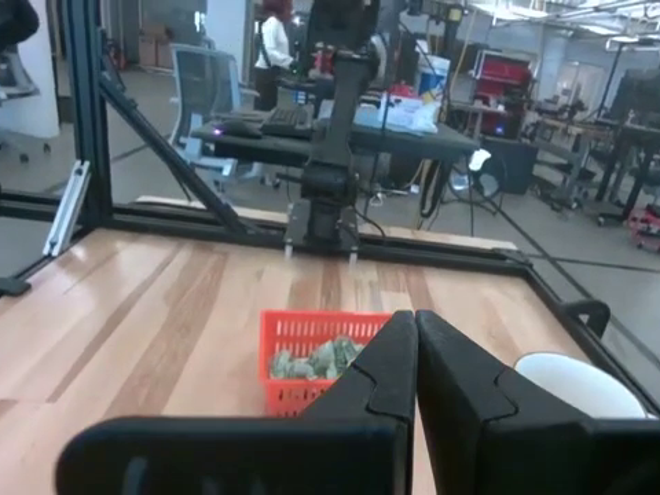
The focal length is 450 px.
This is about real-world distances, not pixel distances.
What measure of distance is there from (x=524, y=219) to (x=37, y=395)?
4113 mm

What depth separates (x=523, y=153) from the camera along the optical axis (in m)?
4.051

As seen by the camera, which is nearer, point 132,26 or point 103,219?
point 103,219

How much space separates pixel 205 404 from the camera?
1.370 feet

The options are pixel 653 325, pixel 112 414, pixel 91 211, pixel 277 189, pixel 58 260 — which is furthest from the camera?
pixel 277 189

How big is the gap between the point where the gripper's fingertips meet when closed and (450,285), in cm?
62.4

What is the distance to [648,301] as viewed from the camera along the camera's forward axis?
271.7 cm

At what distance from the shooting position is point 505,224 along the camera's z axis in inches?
143.93

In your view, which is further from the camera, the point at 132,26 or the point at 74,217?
the point at 132,26

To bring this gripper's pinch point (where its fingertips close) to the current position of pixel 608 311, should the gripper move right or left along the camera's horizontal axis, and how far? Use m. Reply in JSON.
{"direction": "right", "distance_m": 0.393}

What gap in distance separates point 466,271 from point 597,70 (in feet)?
14.190

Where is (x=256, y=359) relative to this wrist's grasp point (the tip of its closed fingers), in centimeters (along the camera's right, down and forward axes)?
(-9.8, 10.0, 37.7)

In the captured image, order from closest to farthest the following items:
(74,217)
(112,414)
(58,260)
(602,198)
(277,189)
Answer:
1. (112,414)
2. (58,260)
3. (74,217)
4. (277,189)
5. (602,198)

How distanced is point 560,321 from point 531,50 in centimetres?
426.6

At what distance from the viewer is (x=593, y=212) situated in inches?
157.56

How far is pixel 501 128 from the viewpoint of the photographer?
13.736 ft

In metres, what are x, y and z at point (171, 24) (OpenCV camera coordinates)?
(-1.377, -1.955, 4.057)

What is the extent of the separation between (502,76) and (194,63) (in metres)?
2.881

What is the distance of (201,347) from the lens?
495mm

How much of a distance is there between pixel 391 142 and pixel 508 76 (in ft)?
11.386

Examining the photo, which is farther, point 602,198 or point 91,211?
point 602,198

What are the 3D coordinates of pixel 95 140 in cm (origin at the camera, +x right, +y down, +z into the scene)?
(-34.1, -15.6, 68.9)

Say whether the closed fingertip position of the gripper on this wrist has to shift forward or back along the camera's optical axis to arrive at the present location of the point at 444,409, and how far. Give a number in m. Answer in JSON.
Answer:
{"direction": "back", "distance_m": 0.033}

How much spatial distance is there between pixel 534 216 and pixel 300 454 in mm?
4475

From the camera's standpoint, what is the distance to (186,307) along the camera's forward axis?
0.563 m

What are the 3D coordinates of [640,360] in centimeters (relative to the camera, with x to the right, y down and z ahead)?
(157.1, 57.6, 211.0)

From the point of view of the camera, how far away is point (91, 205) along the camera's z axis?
0.726m
